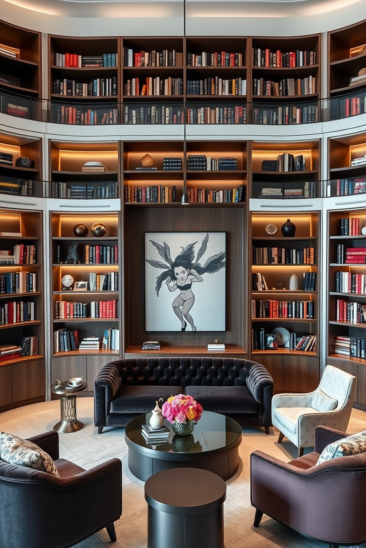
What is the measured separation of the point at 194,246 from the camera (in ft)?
22.2

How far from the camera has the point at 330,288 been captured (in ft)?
20.7

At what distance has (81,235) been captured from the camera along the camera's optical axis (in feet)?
21.6

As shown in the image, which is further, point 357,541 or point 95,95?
point 95,95

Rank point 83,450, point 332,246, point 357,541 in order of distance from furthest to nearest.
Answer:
1. point 332,246
2. point 83,450
3. point 357,541

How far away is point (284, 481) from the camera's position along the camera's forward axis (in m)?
2.95

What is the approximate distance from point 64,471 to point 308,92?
5.99 m

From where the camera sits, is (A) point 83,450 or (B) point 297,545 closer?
(B) point 297,545

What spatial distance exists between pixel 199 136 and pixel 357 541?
5275 mm

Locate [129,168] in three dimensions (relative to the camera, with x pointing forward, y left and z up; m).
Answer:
(6.88, 0.84, 1.66)

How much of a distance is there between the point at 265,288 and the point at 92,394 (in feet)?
10.1

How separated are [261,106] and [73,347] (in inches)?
179

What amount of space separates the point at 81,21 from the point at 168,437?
5.92m

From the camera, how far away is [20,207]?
6121 mm

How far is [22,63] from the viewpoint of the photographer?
6320 mm

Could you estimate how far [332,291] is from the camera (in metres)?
6.33

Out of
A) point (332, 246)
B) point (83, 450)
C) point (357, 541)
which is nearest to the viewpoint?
point (357, 541)

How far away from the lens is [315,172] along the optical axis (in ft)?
21.4

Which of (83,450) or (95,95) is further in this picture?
(95,95)

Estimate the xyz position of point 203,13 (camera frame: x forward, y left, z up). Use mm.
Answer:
(6436, -302, 3816)

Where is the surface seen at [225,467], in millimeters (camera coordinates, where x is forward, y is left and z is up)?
(3878, -384, -1747)

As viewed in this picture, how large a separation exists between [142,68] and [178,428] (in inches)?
200

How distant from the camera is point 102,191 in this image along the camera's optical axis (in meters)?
6.43
